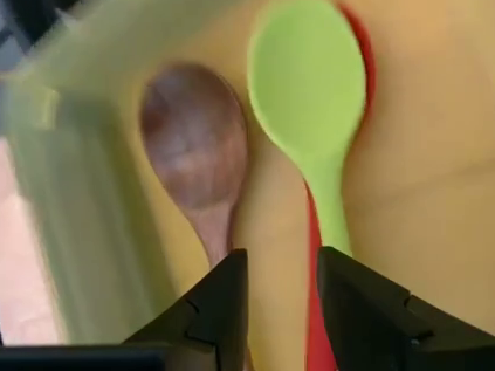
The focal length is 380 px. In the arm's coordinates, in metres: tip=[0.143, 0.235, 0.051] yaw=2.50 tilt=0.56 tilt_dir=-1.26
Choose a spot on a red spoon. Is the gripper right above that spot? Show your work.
Red spoon: pixel (311, 233)
Going straight down, the gripper lands at: (323, 238)
Gap right in the image ≈ -0.009 m
Gap up in the image ≈ -0.001 m
Image right, in the arm's axes = (cos(yaw), sin(yaw)) = (cos(2.50), sin(2.50)) = (-0.801, 0.598)
Image up, in the arm's axes = (-sin(yaw), cos(yaw)) = (-0.598, -0.801)
Move = gap right × image right + gap up × image up = -0.009 × (-0.801, 0.598) + (-0.001) × (-0.598, -0.801) = (0.008, -0.005) m
Target = tip + move = (0.143, 0.235) + (0.008, -0.005) = (0.151, 0.230) m
Distance to move = √(0.008² + (-0.005)²) = 0.009 m
Lined up (within 0.02 m)? 0.009 < 0.02, so yes
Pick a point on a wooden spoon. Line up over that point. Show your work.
Wooden spoon: pixel (199, 144)
Going straight down, the gripper lands at: (323, 238)
Gap right in the image ≈ -0.063 m
Gap up in the image ≈ 0.041 m
Image right, in the arm's axes = (cos(yaw), sin(yaw)) = (cos(2.50), sin(2.50)) = (-0.801, 0.598)
Image up, in the arm's axes = (-sin(yaw), cos(yaw)) = (-0.598, -0.801)
Move = gap right × image right + gap up × image up = -0.063 × (-0.801, 0.598) + 0.041 × (-0.598, -0.801) = (0.026, -0.071) m
Target = tip + move = (0.143, 0.235) + (0.026, -0.071) = (0.169, 0.164) m
Distance to move = √(0.026² + (-0.071)²) = 0.076 m
Lined up to begin with (within 0.02 m)? 0.076 ≥ 0.02, so no
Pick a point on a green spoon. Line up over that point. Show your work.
Green spoon: pixel (310, 91)
Going straight down, the gripper lands at: (323, 238)
Gap right in the image ≈ -0.006 m
Gap up in the image ≈ 0.059 m
Image right, in the arm's axes = (cos(yaw), sin(yaw)) = (cos(2.50), sin(2.50)) = (-0.801, 0.598)
Image up, in the arm's axes = (-sin(yaw), cos(yaw)) = (-0.598, -0.801)
Move = gap right × image right + gap up × image up = -0.006 × (-0.801, 0.598) + 0.059 × (-0.598, -0.801) = (-0.030, -0.051) m
Target = tip + move = (0.143, 0.235) + (-0.030, -0.051) = (0.113, 0.184) m
Distance to move = √((-0.030)² + (-0.051)²) = 0.059 m
Lined up to begin with (within 0.02 m)? 0.059 ≥ 0.02, so no
